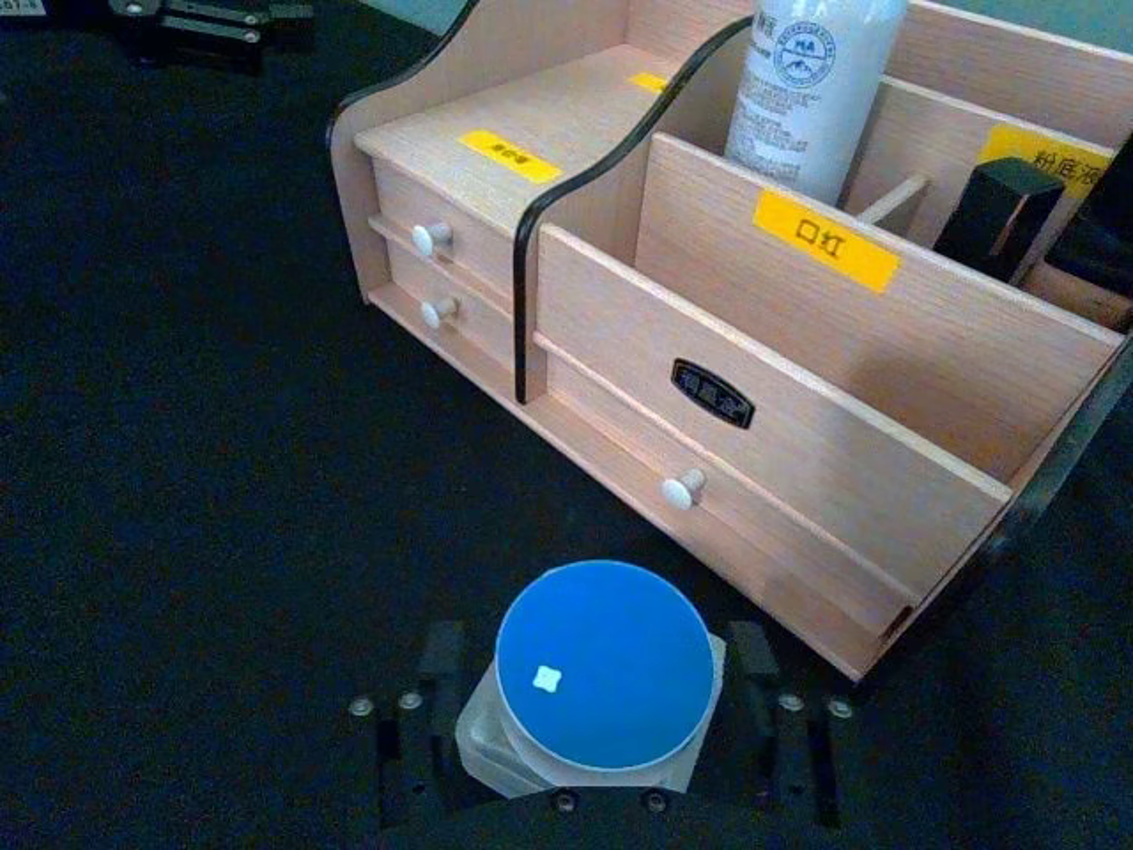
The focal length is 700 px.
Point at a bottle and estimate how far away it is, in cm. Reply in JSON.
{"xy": [820, 52], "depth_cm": 20.8}
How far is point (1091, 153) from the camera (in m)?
0.210
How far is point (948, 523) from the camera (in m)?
0.175
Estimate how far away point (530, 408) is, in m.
0.290
